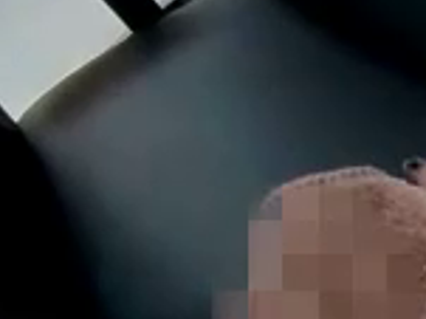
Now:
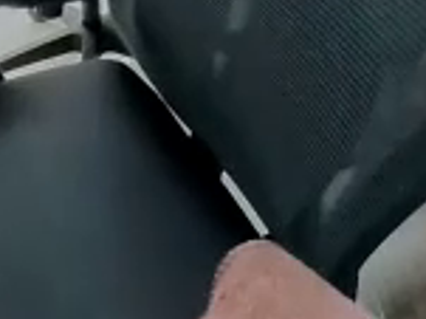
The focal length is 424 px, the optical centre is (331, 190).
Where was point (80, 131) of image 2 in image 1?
[250, 36]
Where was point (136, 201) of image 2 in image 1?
[326, 72]
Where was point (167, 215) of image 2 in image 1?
[357, 76]
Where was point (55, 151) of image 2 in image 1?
[238, 54]
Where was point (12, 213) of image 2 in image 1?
[222, 107]
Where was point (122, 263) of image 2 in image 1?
[335, 119]
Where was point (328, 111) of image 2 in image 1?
out of view
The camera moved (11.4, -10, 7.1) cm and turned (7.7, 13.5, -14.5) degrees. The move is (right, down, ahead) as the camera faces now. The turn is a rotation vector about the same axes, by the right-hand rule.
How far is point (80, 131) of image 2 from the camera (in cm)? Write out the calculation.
In image 1: (250, 36)
Lens distortion: too large to triangulate
Depth ~ 46.1 cm
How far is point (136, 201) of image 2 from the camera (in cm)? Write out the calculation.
In image 1: (326, 72)
Lens distortion: too large to triangulate
Depth ~ 43.9 cm
